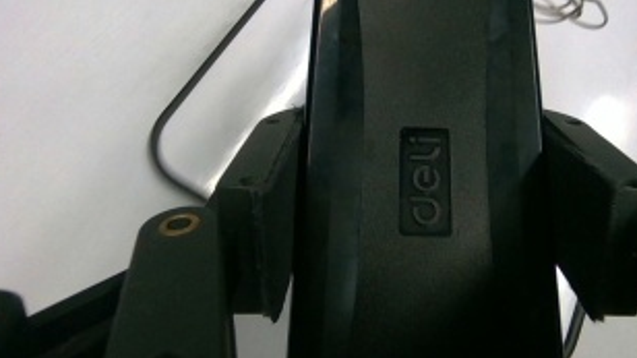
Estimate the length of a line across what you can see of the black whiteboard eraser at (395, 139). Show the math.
True size ≈ 4.4 cm
Edges: (305, 139), (540, 139)
Apparent size = 540 - 305 = 235 px
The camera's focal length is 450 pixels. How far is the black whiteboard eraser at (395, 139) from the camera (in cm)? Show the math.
Distance from the camera = focal length * true size / apparent size = 450 * 4.4 / 235 = 8.4 cm
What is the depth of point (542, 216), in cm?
8.0
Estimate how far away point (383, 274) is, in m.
0.07
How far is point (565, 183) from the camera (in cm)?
7.7
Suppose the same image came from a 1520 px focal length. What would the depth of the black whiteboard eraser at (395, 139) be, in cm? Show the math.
Distance from the camera = focal length * true size / apparent size = 1520 * 4.4 / 235 = 28.5 cm
